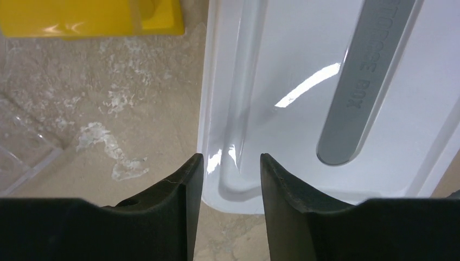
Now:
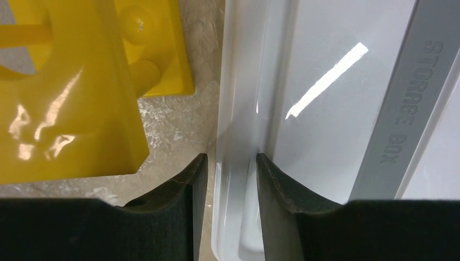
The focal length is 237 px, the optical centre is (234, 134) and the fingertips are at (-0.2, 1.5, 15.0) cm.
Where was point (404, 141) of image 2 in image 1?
[367, 87]
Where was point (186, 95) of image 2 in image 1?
[176, 35]
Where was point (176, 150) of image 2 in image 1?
[165, 88]
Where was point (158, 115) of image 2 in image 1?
[151, 53]
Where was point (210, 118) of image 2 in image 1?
[197, 59]
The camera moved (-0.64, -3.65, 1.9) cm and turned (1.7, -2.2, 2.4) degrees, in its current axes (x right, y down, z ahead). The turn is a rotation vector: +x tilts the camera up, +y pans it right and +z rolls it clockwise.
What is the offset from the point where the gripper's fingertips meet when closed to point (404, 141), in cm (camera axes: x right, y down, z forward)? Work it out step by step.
Match in image 1: (367, 87)
Lens distortion: small
Without the rotation = (367, 87) rotated by (-1.7, 2.2, -2.4) degrees = (376, 87)
Shift in y = 87 − 141 = -54 px
Pixels from centre = 87 − 134 = -47 px
Depth = (focal length × move down − pixels from centre × move ahead) ÷ shift = (237 × (-3.65) − (-47) × 1.9) ÷ (-54) = (-865.05 − (-89.3)) ÷ (-54) = -775.75 ÷ (-54) = 14.4 cm
Right of the camera ≈ 10.5 cm
Down from the camera ≈ 0.4 cm
Offset = (right, down, depth) − fingertips = (10.5, 0.4, 14.4) − (-0.2, 1.5, 15.0) = (10.7, -1.1, -0.6) cm
If I closed now, would that point be between the fingertips? no
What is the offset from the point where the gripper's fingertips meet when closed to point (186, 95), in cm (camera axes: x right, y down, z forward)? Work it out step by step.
Match in image 1: (176, 35)
Lens distortion: small
Without the rotation = (176, 35) rotated by (-1.7, 2.2, -2.4) degrees = (182, 46)
Shift in y = 46 − 95 = -49 px
Pixels from centre = 46 − 134 = -88 px
Depth = (focal length × move down − pixels from centre × move ahead) ÷ shift = (237 × (-3.65) − (-88) × 1.9) ÷ (-49) = (-865.05 − (-167.2)) ÷ (-49) = -697.85 ÷ (-49) = 14.2 cm
Right of the camera = (x − centre x) × depth ÷ focal length = (186 − 234) × 14.2 ÷ 237 = -2.9 cm
Down from the camera = (y − centre y) × depth ÷ focal length = (95 − 134) × 14.2 ÷ 237 = -2.3 cm
Offset = (right, down, depth) − fingertips = (-2.9, -2.3, 14.2) − (-0.2, 1.5, 15.0) = (-2.7, -3.8, -0.8) cm
If I closed now, would that point be between the fingertips? no
